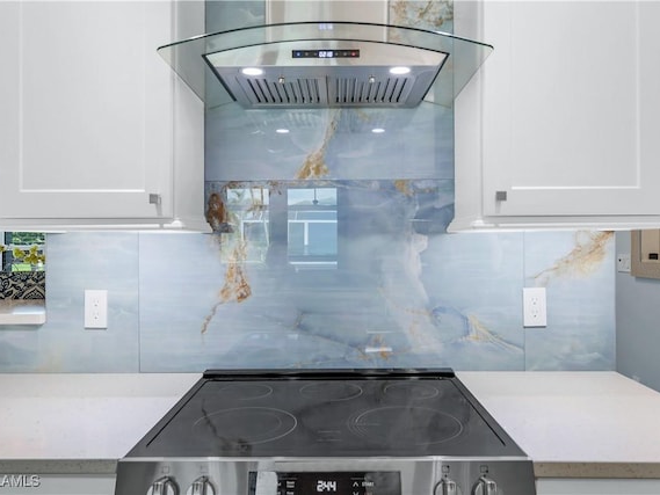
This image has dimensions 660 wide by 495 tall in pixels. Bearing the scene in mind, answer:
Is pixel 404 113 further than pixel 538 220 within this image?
Yes

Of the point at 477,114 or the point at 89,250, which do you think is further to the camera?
the point at 89,250

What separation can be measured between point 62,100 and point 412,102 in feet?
3.40

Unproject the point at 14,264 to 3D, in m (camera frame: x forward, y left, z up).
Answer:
(4.32, 2.99, -0.16)

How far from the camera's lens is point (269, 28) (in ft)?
3.52

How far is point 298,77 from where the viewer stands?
4.14 ft

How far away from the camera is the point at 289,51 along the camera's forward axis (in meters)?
1.14

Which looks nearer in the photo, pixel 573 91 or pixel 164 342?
pixel 573 91

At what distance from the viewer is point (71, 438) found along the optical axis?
103cm

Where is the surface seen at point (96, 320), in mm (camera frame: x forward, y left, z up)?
(1547, 792, -248)

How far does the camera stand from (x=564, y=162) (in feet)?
3.92

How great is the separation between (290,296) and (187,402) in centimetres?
48

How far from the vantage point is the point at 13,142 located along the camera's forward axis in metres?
1.21

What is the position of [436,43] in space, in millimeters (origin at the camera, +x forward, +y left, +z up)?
(1112, -261, 499)

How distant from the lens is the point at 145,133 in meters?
1.20

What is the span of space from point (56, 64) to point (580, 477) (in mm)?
1590

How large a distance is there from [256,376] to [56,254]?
31.7 inches

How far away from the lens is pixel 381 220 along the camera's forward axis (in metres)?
1.55

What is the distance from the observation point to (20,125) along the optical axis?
3.98 ft

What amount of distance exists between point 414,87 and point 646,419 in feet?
3.54

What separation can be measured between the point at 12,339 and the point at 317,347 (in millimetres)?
1048
